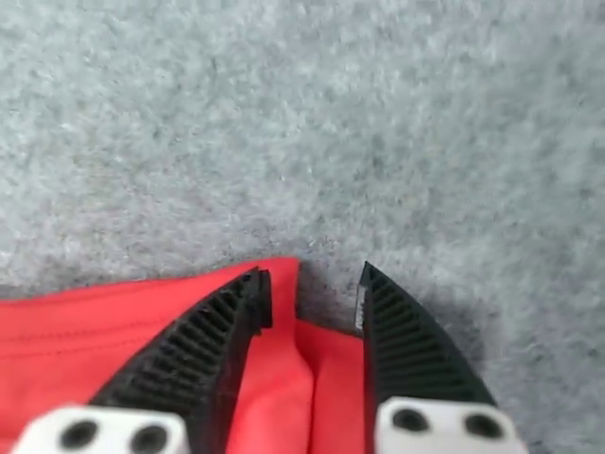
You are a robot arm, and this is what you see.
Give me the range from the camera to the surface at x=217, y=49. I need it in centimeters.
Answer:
12.9 centimeters
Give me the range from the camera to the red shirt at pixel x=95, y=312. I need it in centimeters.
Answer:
14.6 centimeters
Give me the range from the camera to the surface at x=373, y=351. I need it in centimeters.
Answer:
9.6 centimeters
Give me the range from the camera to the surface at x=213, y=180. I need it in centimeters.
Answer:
14.1 centimeters
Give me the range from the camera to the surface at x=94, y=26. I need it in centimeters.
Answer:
13.2 centimeters
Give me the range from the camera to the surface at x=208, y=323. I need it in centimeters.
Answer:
10.7 centimeters
